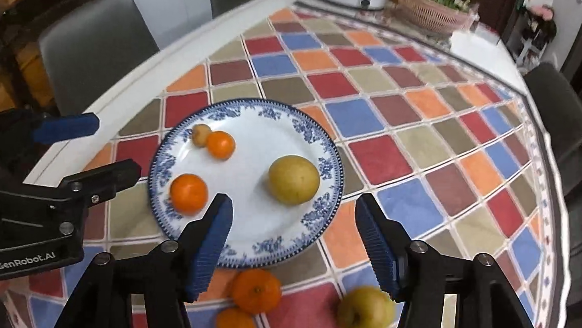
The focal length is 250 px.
1. After rotating the image 180 degrees, is the green apple on the right or left of the small brown fruit located at (x=201, y=134)? Format: JSON
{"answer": "left"}
2. Would turning the camera left swing it away from or toward the small brown fruit located at (x=201, y=134)? Format: JSON
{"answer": "toward"}
3. Switching sharp focus from the yellow-green pear to the green apple, should the focus distance move farther or nearer? Format: JSON
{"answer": "nearer"}
